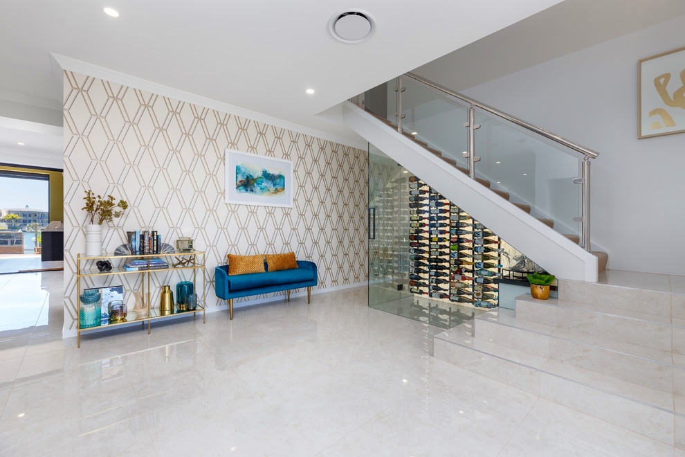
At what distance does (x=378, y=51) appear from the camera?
117 inches

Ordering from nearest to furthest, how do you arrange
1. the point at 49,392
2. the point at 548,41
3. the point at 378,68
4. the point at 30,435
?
the point at 30,435, the point at 49,392, the point at 378,68, the point at 548,41

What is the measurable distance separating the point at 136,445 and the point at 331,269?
4.22 meters

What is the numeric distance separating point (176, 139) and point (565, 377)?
4.57 meters

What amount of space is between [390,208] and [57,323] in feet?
14.0

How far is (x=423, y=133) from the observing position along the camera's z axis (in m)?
3.88

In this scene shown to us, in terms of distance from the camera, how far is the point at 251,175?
4656mm

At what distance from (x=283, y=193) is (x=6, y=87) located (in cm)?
370

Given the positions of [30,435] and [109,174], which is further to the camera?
[109,174]

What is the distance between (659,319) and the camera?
2.26 meters

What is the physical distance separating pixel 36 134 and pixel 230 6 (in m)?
5.36

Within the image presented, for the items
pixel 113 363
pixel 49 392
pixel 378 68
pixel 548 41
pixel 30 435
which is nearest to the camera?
pixel 30 435

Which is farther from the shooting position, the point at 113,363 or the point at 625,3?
the point at 625,3

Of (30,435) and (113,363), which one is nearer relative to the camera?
(30,435)

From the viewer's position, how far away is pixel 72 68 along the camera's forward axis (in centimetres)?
323

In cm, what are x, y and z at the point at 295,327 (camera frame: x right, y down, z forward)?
(-54, 114, 357)

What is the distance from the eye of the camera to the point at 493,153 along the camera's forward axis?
3303 millimetres

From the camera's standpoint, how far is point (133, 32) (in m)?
2.73

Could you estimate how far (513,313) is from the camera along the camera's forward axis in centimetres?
297

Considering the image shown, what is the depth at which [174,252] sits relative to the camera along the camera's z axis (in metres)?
3.68

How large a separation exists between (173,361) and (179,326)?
42.4 inches

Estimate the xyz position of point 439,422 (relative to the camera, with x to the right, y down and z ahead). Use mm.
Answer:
(561, 1124, 1809)

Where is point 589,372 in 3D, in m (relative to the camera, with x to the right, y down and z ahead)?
(1.66, 0.97, 2.09)
